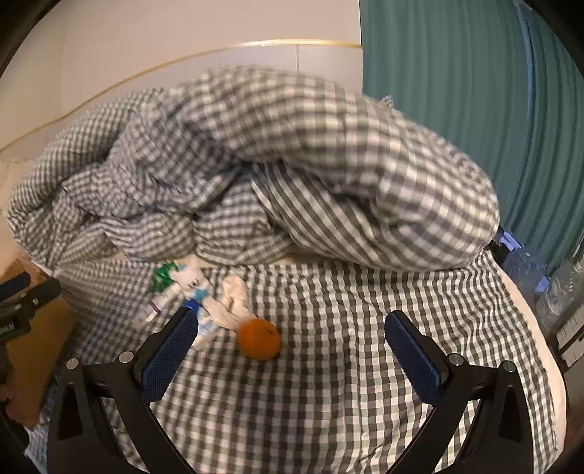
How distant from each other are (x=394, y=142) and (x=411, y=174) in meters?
0.03

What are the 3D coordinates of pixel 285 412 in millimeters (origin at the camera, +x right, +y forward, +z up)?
(-7, 205, -192)

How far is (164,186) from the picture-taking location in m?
0.36

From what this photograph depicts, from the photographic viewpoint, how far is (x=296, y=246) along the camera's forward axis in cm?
39.1

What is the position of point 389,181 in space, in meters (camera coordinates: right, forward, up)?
(0.080, 0.168, 0.052)

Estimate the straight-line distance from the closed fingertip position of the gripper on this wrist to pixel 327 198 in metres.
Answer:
0.15

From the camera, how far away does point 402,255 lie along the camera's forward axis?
20.3 centimetres

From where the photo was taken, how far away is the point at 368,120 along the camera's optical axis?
0.17 meters

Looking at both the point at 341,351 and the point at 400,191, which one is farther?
the point at 341,351

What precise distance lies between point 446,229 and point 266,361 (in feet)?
0.84

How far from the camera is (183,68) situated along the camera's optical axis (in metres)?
0.82

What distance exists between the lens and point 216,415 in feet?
0.65

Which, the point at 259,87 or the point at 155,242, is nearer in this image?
the point at 259,87

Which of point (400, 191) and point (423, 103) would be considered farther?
point (423, 103)

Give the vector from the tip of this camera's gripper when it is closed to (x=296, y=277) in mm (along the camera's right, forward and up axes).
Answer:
(6, 240, -18)

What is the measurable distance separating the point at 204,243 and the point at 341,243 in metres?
0.29

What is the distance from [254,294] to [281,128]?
242 millimetres

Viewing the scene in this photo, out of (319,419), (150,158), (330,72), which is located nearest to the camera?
(319,419)

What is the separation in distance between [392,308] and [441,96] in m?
1.42

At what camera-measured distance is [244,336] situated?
25.8cm

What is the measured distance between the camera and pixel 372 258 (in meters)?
0.23

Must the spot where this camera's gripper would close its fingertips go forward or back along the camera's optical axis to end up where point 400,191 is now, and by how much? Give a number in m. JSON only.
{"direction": "forward", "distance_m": 0.037}

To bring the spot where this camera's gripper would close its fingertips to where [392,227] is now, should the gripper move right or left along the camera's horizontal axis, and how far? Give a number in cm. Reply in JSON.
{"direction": "right", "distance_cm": 9.1}

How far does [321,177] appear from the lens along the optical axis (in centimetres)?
22.6

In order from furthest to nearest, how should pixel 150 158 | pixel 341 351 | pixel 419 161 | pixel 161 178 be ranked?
pixel 161 178 → pixel 150 158 → pixel 341 351 → pixel 419 161

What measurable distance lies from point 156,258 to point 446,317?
0.54 metres

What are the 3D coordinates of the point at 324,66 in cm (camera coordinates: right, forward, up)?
(16.2, 86.9, 90.1)
